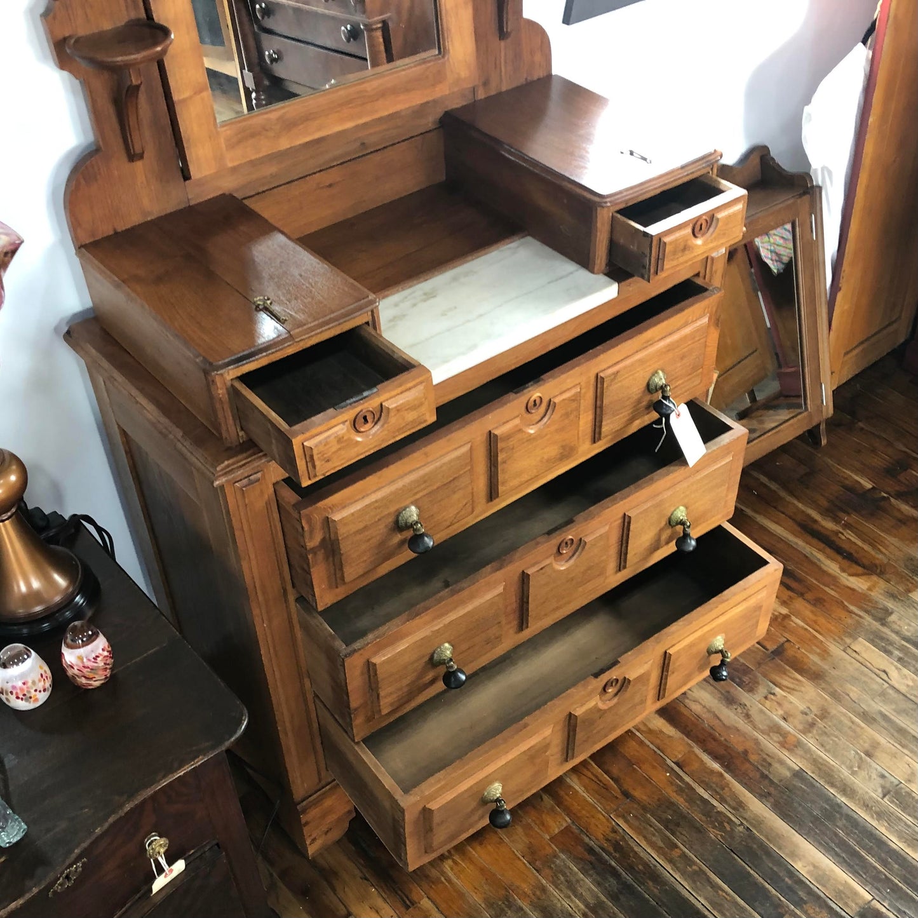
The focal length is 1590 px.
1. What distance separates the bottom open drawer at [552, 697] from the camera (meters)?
Roughly 2.59 meters.
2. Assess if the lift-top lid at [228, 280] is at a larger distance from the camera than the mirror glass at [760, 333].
Nope.
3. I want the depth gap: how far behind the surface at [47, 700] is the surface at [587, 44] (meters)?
Roughly 0.49 meters.
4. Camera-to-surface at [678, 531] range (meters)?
Roughly 2.63 meters.
